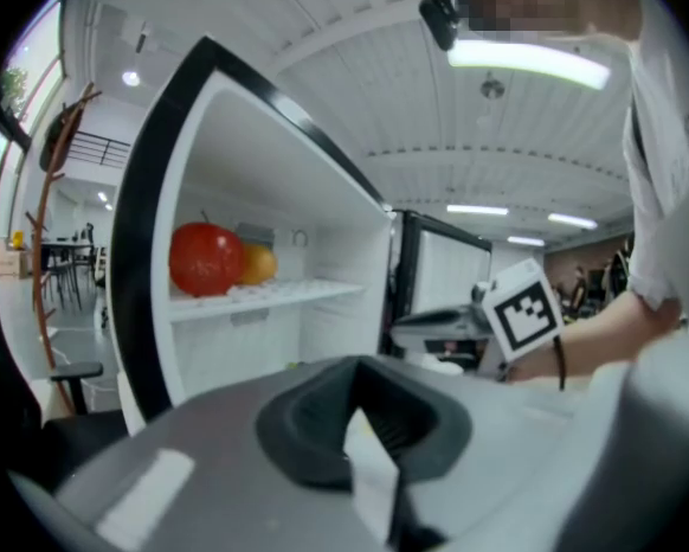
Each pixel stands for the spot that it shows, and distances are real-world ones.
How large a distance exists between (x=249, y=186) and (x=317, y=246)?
0.817ft

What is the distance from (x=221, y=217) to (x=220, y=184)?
0.215 ft

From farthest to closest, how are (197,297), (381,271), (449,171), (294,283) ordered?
(449,171)
(381,271)
(294,283)
(197,297)

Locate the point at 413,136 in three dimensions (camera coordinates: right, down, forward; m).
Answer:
(0.902, -1.849, 1.881)

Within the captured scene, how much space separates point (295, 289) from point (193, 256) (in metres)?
0.148

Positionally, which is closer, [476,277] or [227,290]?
[227,290]

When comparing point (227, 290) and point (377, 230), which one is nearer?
point (227, 290)

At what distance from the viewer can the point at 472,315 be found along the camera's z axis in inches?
6.97

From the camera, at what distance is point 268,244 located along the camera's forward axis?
0.351 metres

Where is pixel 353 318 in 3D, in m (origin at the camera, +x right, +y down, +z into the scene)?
(0.021, 0.100, 0.417)

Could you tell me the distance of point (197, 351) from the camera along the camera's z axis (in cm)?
24.6

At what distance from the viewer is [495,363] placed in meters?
0.132

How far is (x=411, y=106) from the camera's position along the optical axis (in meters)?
1.377

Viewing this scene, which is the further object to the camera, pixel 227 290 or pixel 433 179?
pixel 433 179

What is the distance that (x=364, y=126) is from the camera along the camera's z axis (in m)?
1.848

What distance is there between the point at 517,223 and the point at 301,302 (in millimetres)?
5885

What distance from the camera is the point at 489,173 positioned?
84.23 inches

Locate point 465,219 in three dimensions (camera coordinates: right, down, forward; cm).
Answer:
(333.7, -153.6, 416.4)

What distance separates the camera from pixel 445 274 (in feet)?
1.399

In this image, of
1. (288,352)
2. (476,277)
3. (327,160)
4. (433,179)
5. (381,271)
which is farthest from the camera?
(433,179)

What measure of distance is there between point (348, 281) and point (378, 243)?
0.113 m

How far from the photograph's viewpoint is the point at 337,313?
43.7cm

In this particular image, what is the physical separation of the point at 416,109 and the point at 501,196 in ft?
8.936
